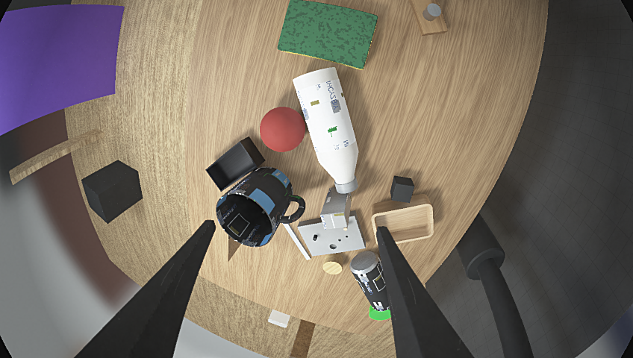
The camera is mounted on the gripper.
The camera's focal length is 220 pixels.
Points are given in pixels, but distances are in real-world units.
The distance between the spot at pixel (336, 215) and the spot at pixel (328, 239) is 4.3 in.
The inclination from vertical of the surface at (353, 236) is 90 deg.
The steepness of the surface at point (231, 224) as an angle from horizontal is 89 deg.
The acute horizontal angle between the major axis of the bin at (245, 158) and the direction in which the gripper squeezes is 34 deg.
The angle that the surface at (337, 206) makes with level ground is 90 deg.
